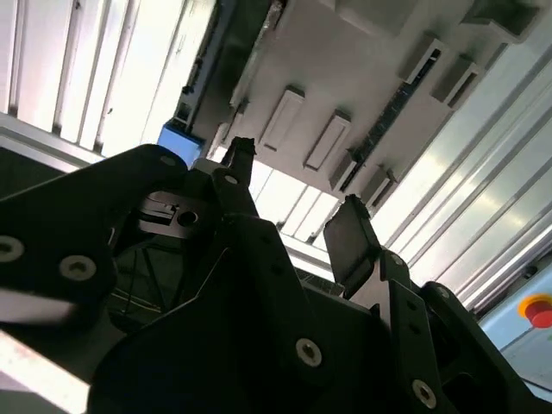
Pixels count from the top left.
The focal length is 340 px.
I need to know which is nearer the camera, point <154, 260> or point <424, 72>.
Point <424, 72>
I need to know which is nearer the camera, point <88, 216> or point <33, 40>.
Point <88, 216>
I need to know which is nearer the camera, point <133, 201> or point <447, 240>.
Point <133, 201>
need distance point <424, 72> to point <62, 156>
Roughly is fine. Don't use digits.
Three hundred thirty-nine millimetres
